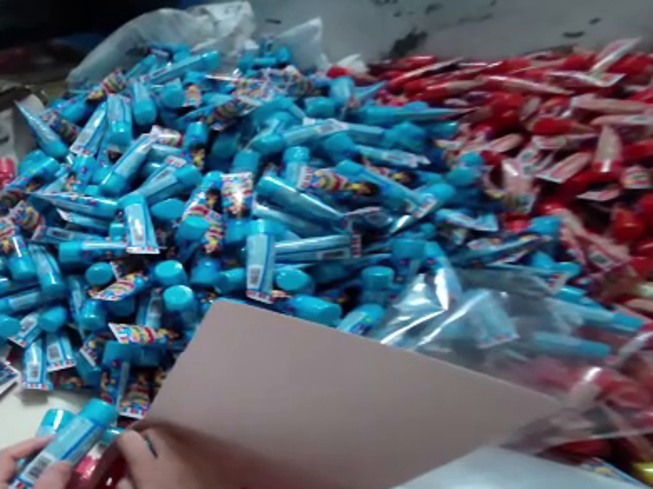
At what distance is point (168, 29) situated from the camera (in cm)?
86.1

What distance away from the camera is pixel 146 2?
3.171 feet

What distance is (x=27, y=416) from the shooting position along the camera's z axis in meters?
0.45

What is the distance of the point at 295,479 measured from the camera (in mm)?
407

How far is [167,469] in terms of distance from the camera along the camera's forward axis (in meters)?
0.35
